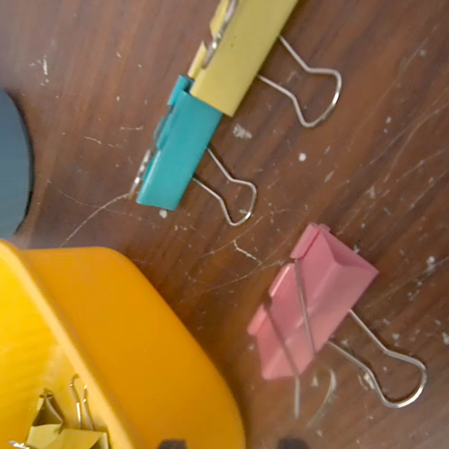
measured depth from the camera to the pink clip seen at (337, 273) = 126 mm
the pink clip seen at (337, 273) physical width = 28 mm
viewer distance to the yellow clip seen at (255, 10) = 135 mm
